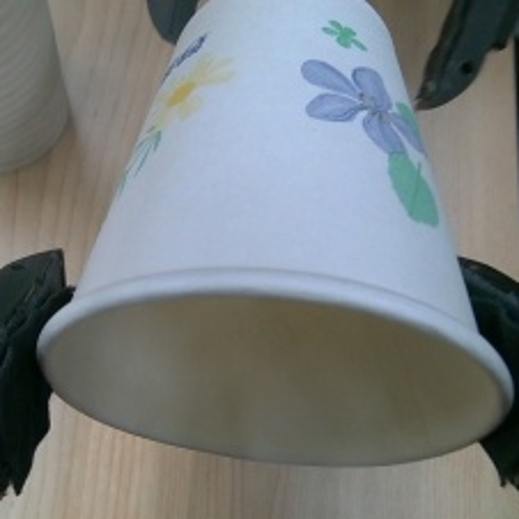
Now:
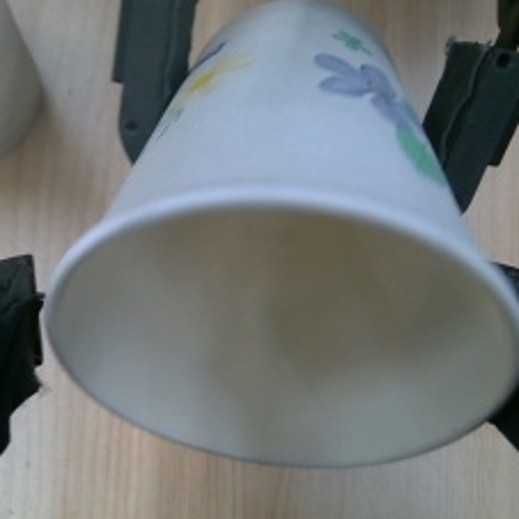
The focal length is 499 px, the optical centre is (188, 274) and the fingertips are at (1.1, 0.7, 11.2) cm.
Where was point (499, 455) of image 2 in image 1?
[484, 467]
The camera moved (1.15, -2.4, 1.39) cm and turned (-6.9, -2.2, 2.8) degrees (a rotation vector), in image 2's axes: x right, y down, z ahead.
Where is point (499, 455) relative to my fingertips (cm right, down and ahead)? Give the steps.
Match in image 1: (484, 467)
Lens distortion: small
Corrected for the turn = (484, 467) rotated by (6.9, 2.2, -2.8) degrees = (507, 390)
Disparity in y = 390 - 455 = -65 px
Pixels from centre = 390 - 274 = 116 px
Depth = (focal length · move down - pixels from centre · move ahead) / disparity = (499 · (-2.4) - 116 · 1.39) / (-65) = (-1197.6 - 161.24) / (-65) = -1358.84 / (-65) = 20.9 cm
Right of the camera ≈ 13.2 cm
Down from the camera ≈ 7.7 cm
Offset = (right, down, depth) - fingertips = (13.2, 7.7, 20.9) - (1.1, 0.7, 11.2) = (12.1, 7.0, 9.7) cm
Between the fingers? no
